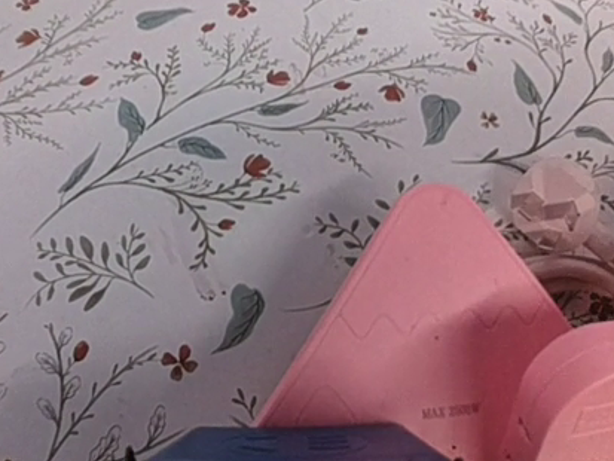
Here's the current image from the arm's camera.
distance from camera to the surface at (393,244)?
Maybe 5.3 in.
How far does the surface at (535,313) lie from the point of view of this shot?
Approximately 5.1 in.
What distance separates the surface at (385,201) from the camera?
It's 8.2 in away.
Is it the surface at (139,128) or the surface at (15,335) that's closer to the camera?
The surface at (15,335) is closest.
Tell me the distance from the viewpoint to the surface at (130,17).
Estimated at 10.2 in.
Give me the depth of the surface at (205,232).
Around 7.7 in.
